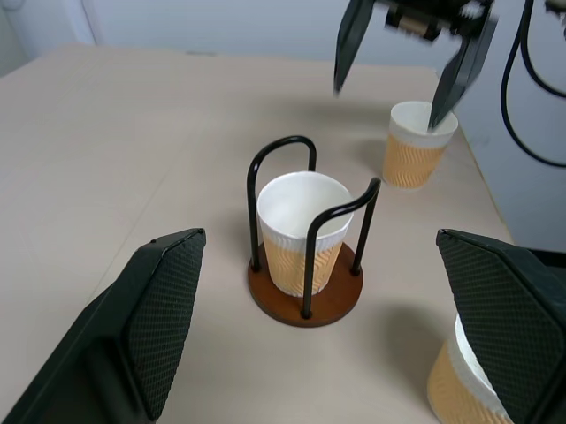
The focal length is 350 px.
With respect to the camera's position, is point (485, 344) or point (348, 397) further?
point (348, 397)

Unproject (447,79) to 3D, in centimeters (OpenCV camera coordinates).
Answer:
(9.8, -8.0, 20.7)

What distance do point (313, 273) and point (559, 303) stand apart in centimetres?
19.6

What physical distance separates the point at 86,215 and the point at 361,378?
316 millimetres

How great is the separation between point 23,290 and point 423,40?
1.257 feet

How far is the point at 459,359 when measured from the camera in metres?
0.19

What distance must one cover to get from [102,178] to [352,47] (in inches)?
12.97

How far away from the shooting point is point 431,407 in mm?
242

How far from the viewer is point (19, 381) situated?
251 millimetres

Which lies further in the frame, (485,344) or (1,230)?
(1,230)

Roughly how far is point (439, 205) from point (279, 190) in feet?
0.69

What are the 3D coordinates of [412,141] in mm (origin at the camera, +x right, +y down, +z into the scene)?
(138, -76, 369)

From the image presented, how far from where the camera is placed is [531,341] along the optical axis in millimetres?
64

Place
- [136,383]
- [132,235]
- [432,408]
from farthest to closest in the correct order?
[132,235], [432,408], [136,383]

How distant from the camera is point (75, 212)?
0.37 meters

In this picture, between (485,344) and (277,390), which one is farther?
(277,390)

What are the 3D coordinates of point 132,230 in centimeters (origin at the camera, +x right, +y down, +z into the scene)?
(-15.4, 1.8, 35.6)

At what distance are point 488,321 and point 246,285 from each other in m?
0.25

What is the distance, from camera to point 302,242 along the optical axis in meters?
0.24

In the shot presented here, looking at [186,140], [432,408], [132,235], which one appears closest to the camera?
[432,408]

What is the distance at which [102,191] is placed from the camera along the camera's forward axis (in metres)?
0.40

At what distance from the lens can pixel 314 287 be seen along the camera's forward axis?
28.4cm

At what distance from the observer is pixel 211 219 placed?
36.4cm
